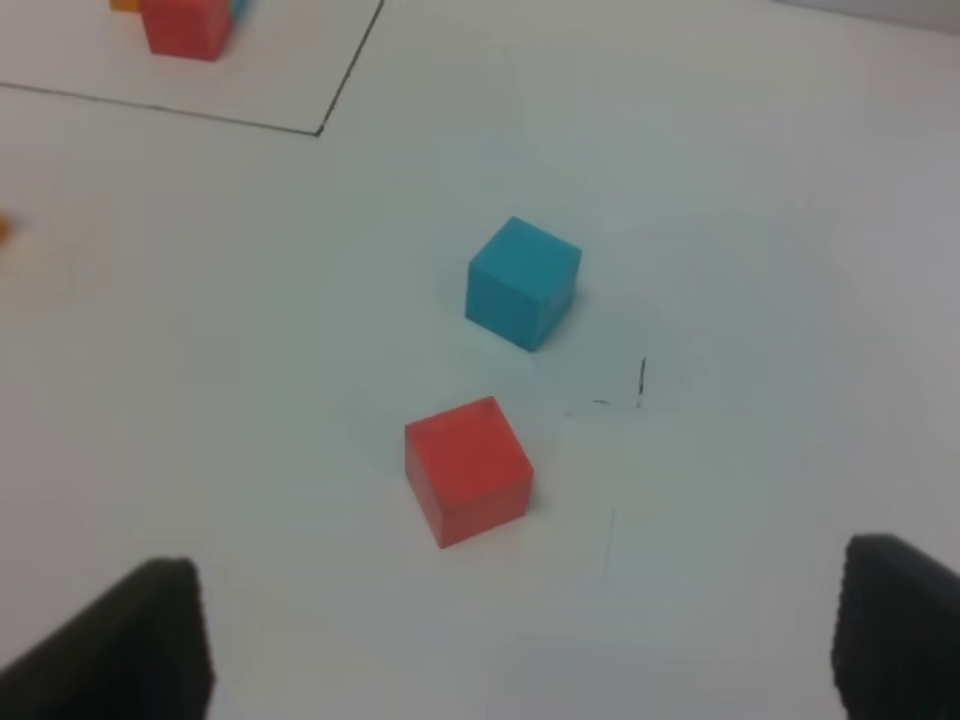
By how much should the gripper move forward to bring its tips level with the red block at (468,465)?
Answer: 0.213 m
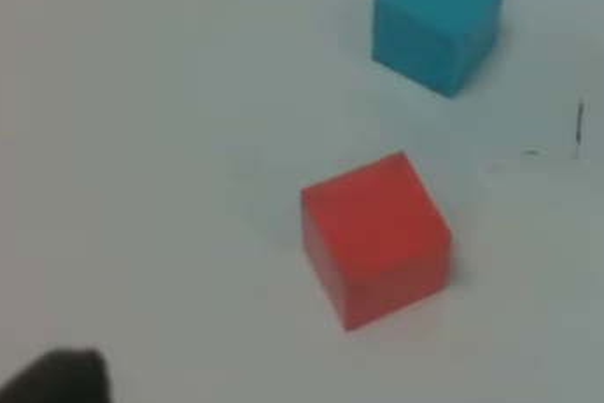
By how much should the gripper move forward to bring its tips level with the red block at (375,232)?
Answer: 0.213 m
